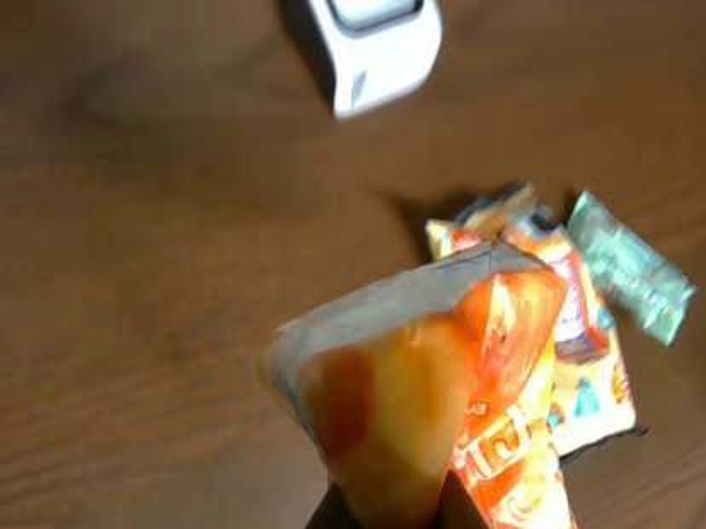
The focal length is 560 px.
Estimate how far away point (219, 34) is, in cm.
40.2
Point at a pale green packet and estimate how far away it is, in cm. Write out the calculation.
Pixel: (642, 282)
Opposite edges: (570, 219), (683, 318)
Apparent span = sqrt((683 - 570)^2 + (318 - 219)^2) = 150 px
True span ≈ 11.4 cm
Depth = focal length * true span / apparent span = 560 * 11.4 / 150 = 42.6 cm
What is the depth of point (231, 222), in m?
0.381
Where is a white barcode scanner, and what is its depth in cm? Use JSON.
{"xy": [369, 40], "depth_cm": 36.3}
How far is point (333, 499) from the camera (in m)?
0.084
